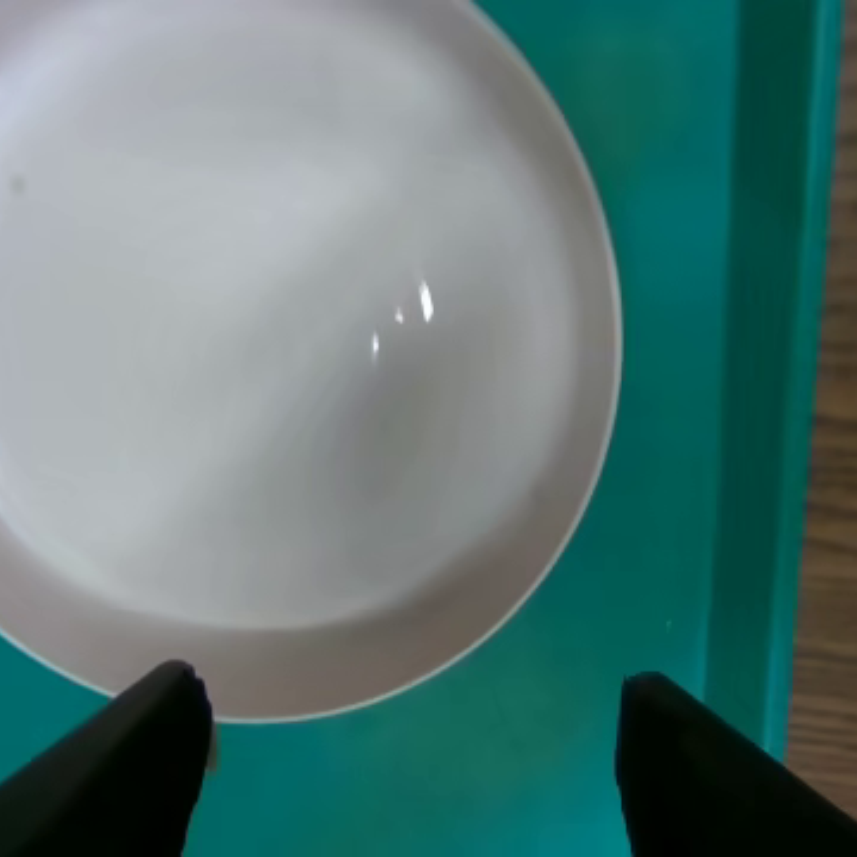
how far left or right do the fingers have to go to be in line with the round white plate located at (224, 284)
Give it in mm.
45mm to the left or so.

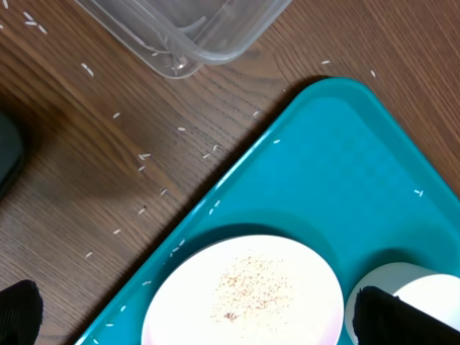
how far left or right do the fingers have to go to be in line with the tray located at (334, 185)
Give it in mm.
122mm to the right or so.

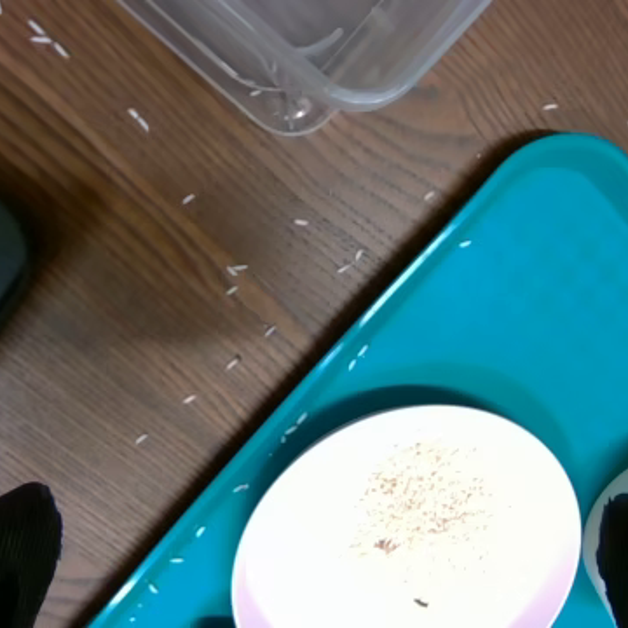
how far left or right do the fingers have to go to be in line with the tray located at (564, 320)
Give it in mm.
122mm to the right or so.

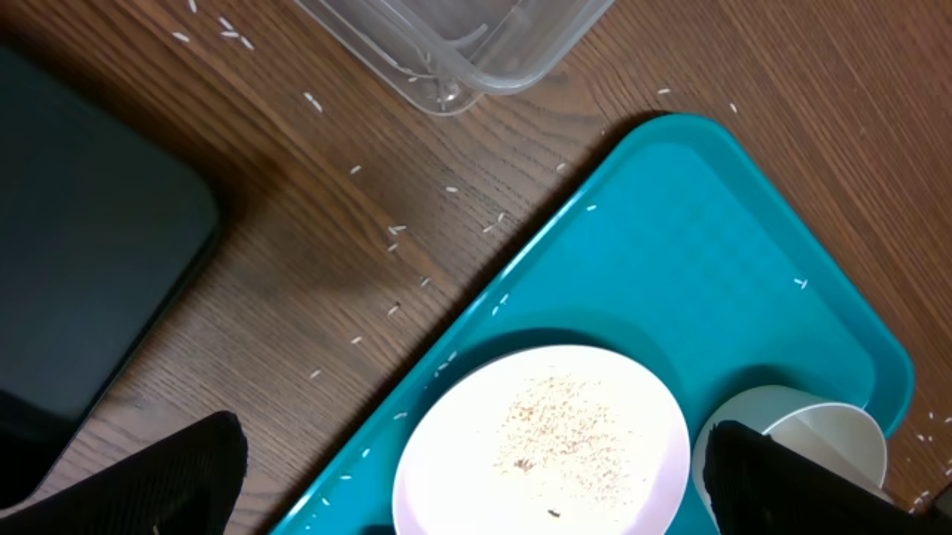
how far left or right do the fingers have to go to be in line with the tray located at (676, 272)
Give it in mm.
122mm to the right or so.

